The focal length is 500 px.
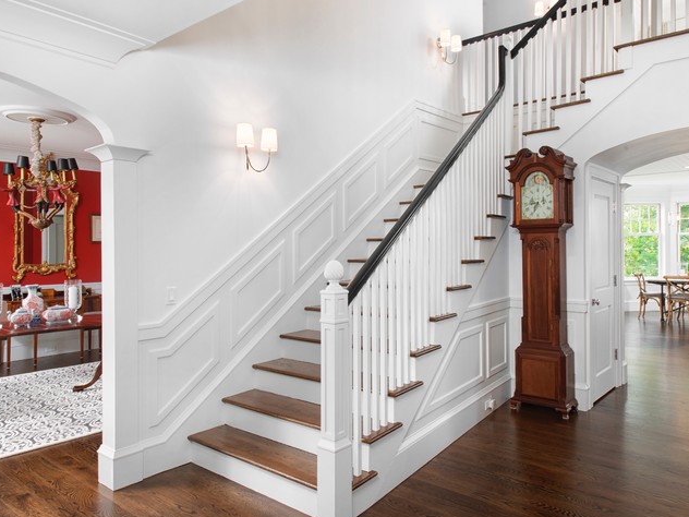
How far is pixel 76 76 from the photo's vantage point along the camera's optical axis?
2.96m

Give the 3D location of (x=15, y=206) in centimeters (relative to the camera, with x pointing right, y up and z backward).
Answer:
(-369, 59, -610)

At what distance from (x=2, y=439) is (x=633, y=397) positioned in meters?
5.42

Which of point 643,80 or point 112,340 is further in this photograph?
point 643,80

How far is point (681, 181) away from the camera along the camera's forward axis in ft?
34.7

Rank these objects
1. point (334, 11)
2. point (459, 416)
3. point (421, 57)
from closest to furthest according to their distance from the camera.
point (459, 416)
point (334, 11)
point (421, 57)

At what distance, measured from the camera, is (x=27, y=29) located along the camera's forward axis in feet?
8.94

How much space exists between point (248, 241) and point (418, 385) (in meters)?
1.63

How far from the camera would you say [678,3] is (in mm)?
6761

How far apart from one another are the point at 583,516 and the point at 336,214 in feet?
9.73

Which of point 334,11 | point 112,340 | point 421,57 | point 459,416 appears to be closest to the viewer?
point 112,340

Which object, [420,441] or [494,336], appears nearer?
[420,441]

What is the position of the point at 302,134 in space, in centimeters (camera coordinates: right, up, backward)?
(-33, 104, -428)

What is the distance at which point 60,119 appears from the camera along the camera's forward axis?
5.41 meters

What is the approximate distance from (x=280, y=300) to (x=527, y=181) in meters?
2.35

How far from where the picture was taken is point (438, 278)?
143 inches

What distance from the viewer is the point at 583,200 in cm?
433

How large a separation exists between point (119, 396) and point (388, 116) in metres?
3.61

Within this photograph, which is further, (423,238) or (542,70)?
(542,70)

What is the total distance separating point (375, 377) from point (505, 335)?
2104 mm

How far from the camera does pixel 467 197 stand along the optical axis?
13.1 feet

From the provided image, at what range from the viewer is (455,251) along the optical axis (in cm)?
384

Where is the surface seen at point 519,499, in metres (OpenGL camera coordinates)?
(1.00, -1.37, -2.80)
